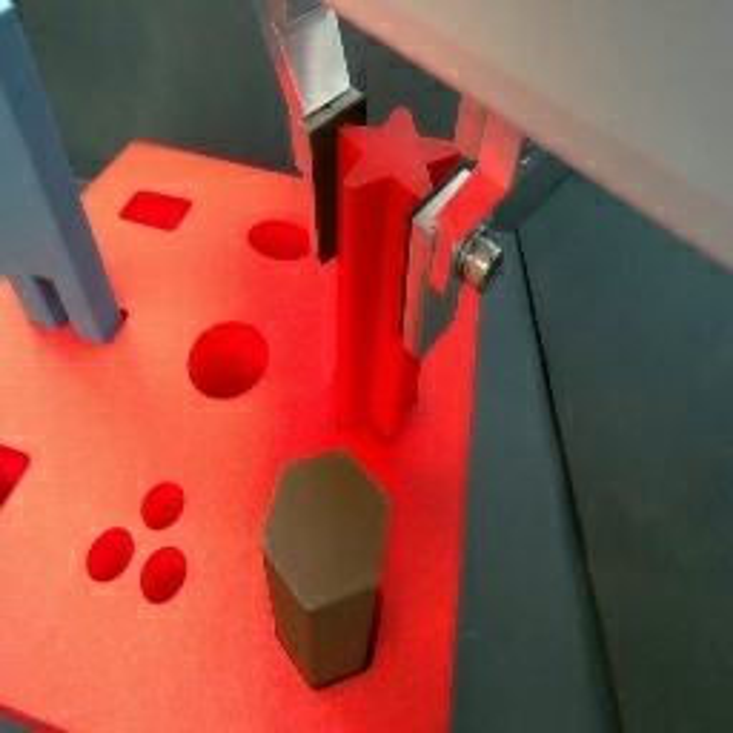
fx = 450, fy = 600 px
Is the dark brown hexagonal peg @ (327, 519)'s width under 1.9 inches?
Yes
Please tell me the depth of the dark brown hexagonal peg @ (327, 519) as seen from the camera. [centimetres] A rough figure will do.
11 centimetres
